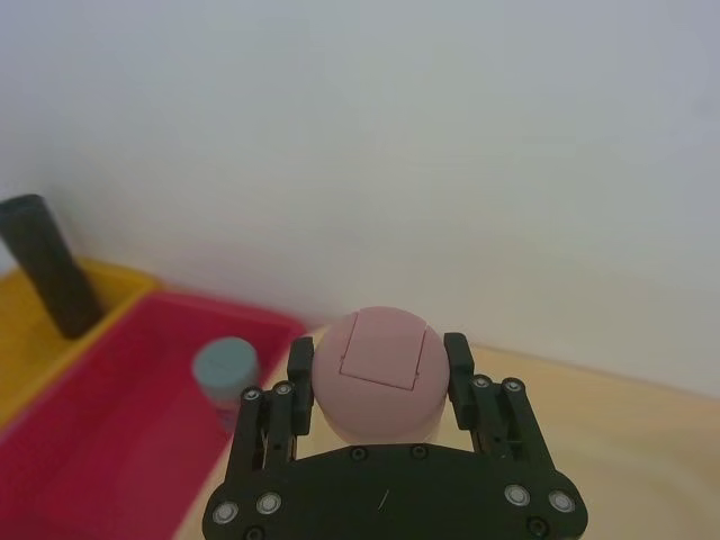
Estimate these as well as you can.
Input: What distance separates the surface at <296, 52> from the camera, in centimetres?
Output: I'd say 27.0 centimetres.
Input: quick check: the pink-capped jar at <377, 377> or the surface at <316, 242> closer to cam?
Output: The pink-capped jar at <377, 377> is closer.
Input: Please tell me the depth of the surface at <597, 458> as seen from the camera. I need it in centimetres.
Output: Maybe 34.5 centimetres.
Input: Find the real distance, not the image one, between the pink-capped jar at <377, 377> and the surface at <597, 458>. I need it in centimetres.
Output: Somewhere around 28.5 centimetres.
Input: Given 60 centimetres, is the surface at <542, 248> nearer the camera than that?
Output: Yes
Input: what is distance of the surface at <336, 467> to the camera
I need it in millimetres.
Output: Roughly 111 millimetres from the viewpoint.
